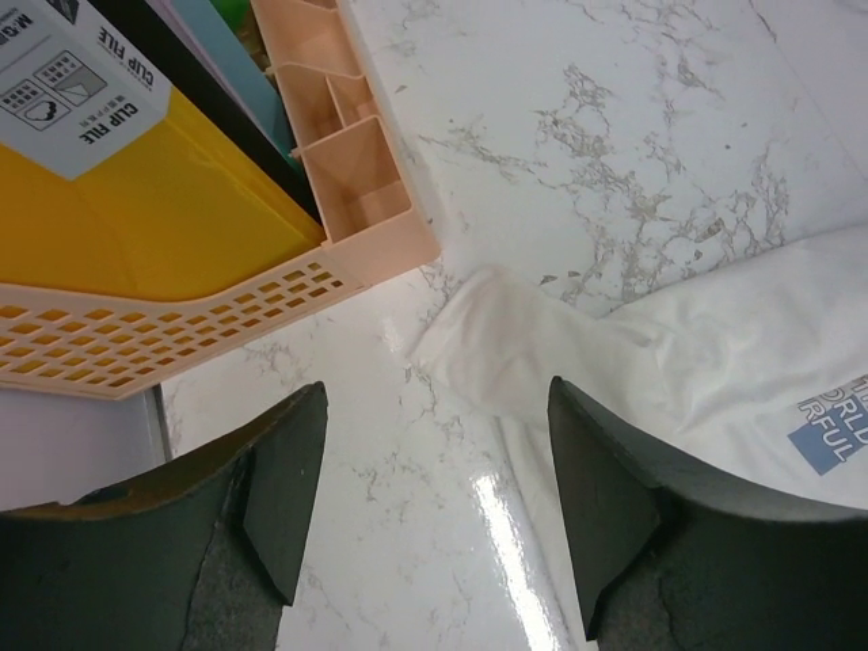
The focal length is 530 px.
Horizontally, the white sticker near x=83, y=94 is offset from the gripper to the left.
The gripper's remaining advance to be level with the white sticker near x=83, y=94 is 12.0 cm.
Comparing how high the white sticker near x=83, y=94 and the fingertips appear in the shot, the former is higher.
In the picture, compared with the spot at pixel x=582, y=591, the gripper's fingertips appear higher.
